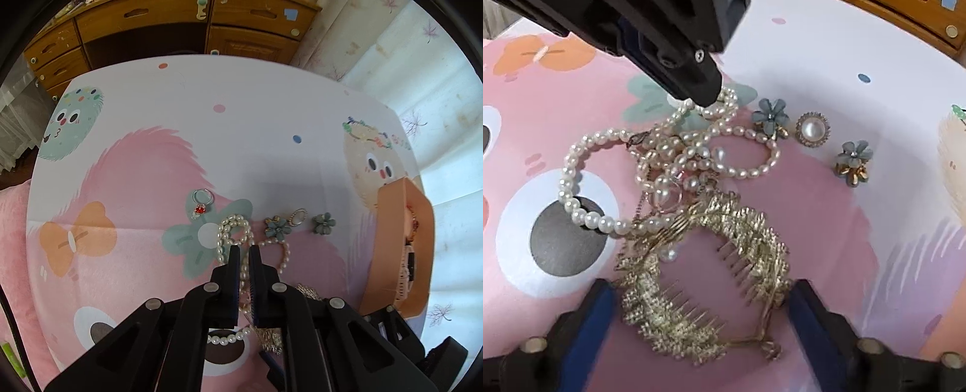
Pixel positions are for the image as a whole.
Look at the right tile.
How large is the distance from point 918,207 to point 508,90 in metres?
0.288

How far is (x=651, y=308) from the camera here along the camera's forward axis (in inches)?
4.63

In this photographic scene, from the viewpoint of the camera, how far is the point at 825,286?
130 millimetres

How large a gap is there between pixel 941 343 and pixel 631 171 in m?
0.184

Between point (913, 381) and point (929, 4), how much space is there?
771 mm

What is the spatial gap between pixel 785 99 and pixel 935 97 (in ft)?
0.487

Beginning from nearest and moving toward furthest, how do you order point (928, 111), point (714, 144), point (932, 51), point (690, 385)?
1. point (690, 385)
2. point (714, 144)
3. point (928, 111)
4. point (932, 51)

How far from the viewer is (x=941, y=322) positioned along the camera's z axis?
121 millimetres

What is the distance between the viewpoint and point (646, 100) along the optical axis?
0.178 metres

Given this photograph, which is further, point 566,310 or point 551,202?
point 551,202

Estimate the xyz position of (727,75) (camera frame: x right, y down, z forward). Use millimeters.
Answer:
(2, -80, 193)

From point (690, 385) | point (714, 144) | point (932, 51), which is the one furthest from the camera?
point (932, 51)

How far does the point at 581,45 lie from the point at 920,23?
2.397ft

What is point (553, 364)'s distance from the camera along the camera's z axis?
2.45 inches

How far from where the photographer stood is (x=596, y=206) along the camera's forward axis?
0.141 m

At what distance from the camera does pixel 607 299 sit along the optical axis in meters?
0.101

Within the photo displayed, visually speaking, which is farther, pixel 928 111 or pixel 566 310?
pixel 928 111

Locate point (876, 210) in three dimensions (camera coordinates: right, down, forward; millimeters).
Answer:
(81, 7, 151)

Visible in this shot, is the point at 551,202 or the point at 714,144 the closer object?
the point at 551,202

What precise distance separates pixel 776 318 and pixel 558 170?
0.435ft

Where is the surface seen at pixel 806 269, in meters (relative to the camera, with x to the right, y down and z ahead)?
(0.037, 0.033, 0.133)

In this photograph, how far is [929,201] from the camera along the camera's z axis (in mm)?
158

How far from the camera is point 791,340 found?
117 mm
